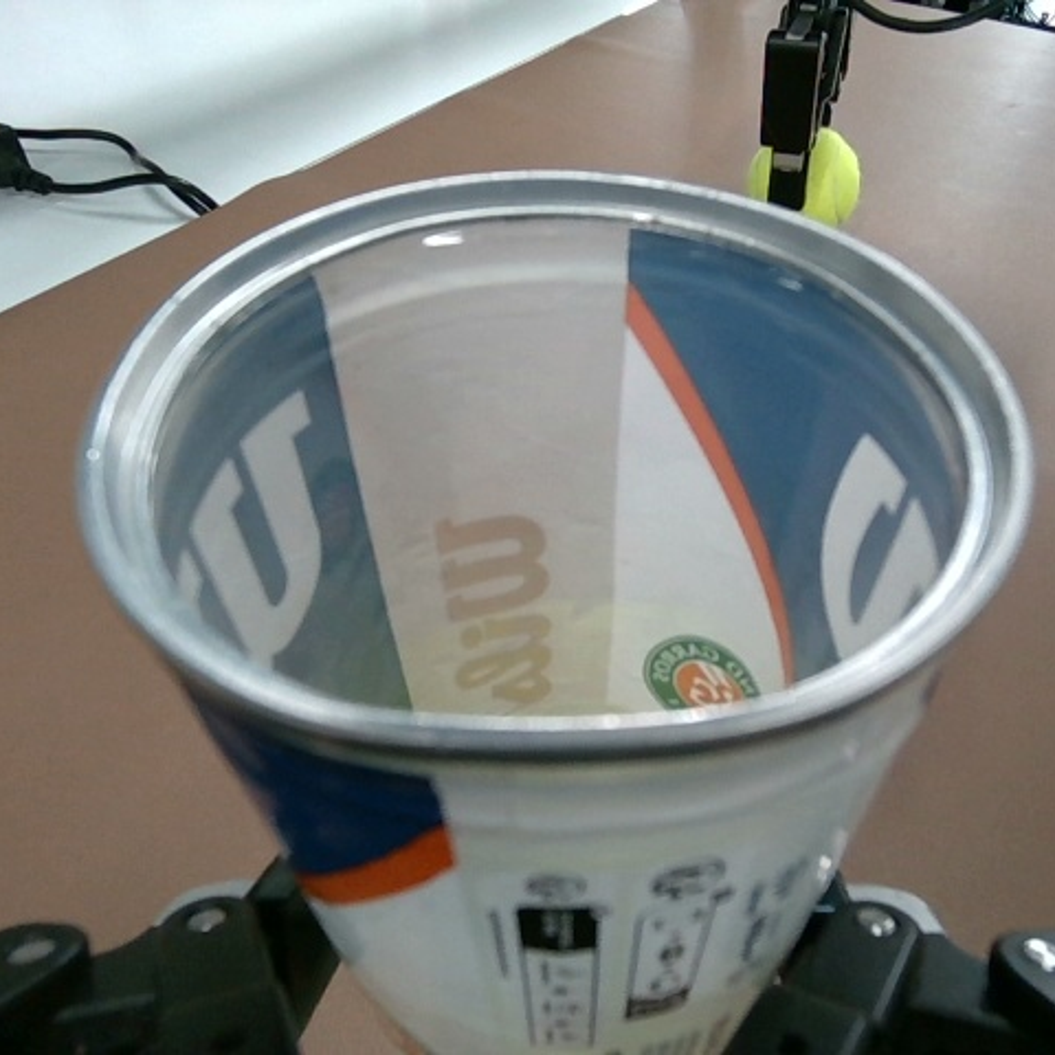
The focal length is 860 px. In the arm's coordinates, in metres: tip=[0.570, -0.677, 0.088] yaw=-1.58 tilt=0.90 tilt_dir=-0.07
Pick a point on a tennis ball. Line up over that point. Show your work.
Tennis ball: pixel (834, 165)
Going straight down, the gripper lands at: (562, 1012)
Gap right in the picture ≈ 0.143 m
Gap up in the picture ≈ 0.425 m
Picture right, in the arm's axes = (cos(yaw), sin(yaw)) = (cos(-1.58), sin(-1.58)) = (-0.009, -1.000)
Picture up, in the arm's axes = (-sin(yaw), cos(yaw)) = (1.000, -0.009)
Move = gap right * picture right + gap up * picture up = 0.143 * (-0.009, -1.000) + 0.425 * (1.000, -0.009) = (0.424, -0.147) m
Goal = tip + move = (0.570, -0.677) + (0.424, -0.147) = (0.994, -0.824) m
Length of the move = sqrt(0.424^2 + (-0.147)^2) = 0.449 m
Lined up to begin with (within 0.02 m)? 0.449 >= 0.02, so no
